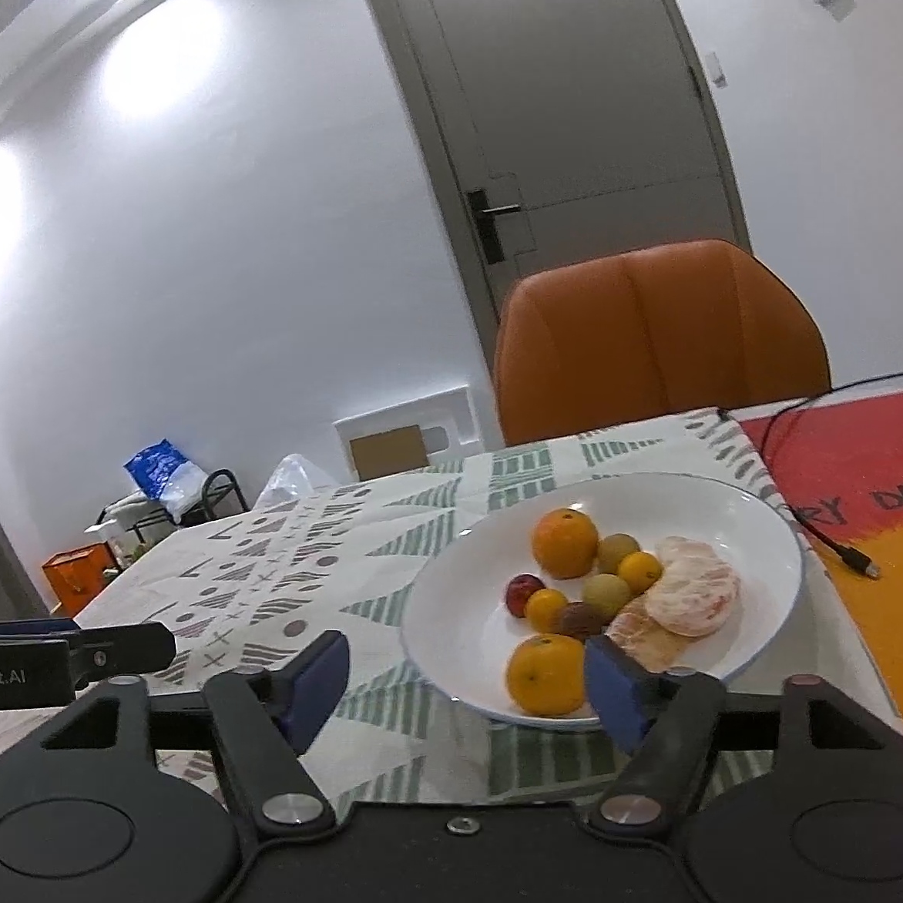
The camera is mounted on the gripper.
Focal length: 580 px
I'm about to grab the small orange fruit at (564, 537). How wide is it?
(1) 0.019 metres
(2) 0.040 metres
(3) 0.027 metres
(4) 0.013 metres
2
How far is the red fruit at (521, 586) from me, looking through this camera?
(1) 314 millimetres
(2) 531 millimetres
1
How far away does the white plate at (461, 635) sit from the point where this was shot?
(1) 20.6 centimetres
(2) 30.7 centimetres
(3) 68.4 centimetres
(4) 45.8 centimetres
2
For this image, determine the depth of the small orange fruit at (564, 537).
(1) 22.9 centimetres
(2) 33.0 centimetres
2
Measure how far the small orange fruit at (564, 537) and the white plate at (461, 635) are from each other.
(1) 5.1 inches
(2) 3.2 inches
2
